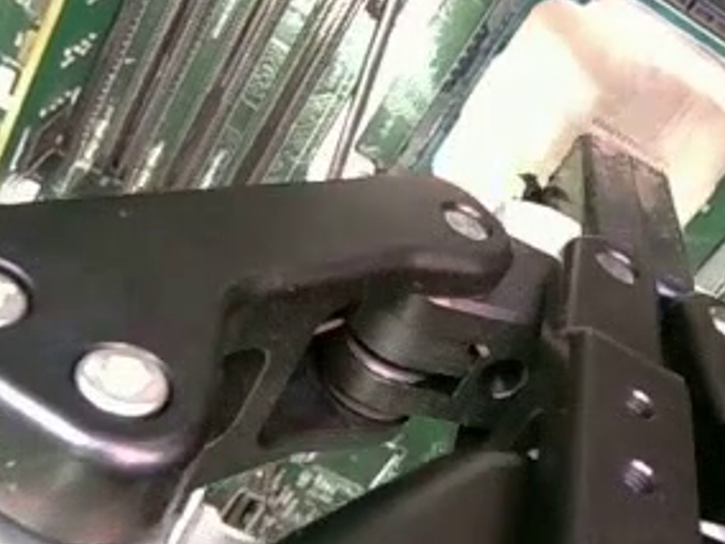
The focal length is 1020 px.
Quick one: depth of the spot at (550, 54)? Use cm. I'd say 15.8 centimeters.
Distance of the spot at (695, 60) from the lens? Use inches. The spot at (695, 60) sits about 6.1 inches away.
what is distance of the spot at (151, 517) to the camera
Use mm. 74 millimeters, roughly.
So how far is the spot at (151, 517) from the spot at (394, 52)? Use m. About 0.111 meters apart.
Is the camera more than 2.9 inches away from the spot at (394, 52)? Yes.
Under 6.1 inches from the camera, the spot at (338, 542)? Yes.
